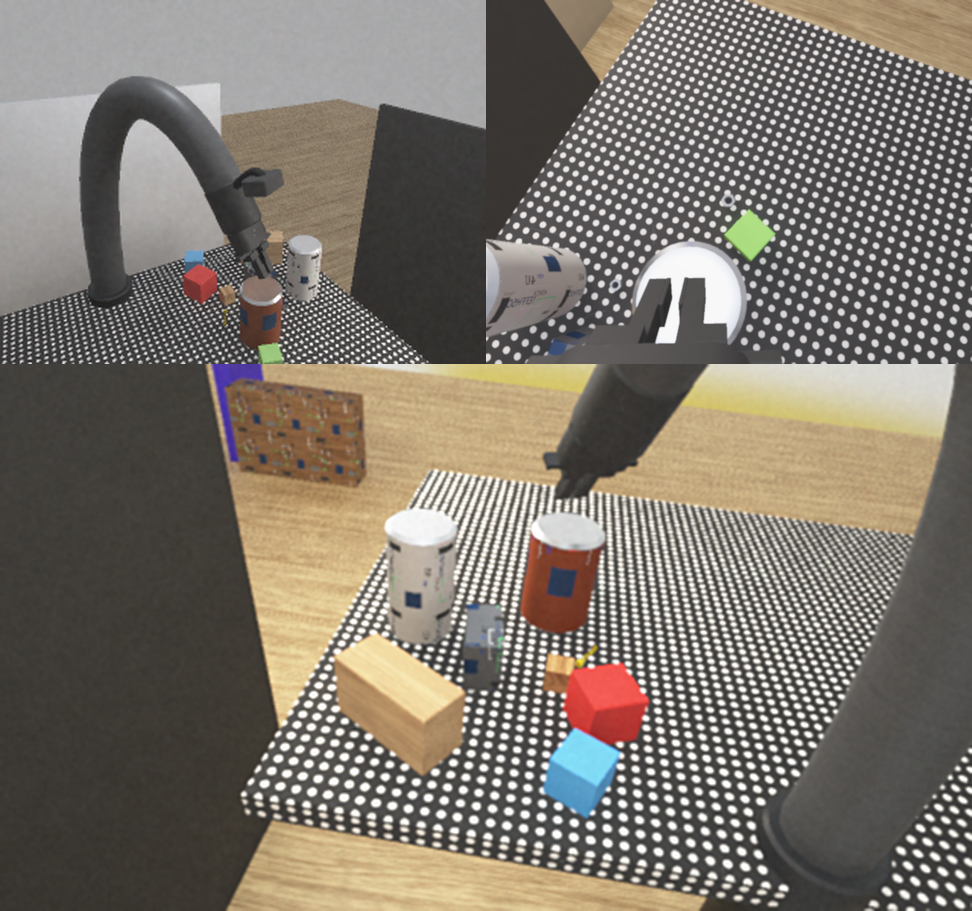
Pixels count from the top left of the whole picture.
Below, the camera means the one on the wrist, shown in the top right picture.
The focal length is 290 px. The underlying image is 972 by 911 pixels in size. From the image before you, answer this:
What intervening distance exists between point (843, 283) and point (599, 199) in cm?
26.9

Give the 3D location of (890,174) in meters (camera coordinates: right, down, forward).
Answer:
(0.179, -0.009, 0.323)

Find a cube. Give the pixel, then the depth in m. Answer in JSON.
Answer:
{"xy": [749, 235], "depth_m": 0.271}

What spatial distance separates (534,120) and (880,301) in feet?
2.69

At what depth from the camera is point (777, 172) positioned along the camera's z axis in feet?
1.06

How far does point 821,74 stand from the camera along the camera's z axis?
0.36 m

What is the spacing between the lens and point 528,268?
0.684 feet

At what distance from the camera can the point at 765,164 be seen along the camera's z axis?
12.84 inches

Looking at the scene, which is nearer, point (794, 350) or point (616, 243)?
point (794, 350)

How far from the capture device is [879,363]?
270mm

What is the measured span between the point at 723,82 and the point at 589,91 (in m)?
0.67

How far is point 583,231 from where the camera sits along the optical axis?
0.31m

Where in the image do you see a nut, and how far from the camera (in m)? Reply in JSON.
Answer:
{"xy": [728, 196], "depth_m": 0.311}

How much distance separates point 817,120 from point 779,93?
55mm

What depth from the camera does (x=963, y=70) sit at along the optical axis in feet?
4.71

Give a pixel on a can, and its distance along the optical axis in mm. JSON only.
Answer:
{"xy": [698, 265], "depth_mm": 190}

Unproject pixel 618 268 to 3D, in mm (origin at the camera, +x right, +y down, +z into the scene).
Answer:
(-112, 88, 295)

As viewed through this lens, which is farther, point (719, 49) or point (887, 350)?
point (719, 49)

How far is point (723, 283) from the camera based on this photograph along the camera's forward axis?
0.19 meters

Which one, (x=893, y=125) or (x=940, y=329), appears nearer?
(x=940, y=329)
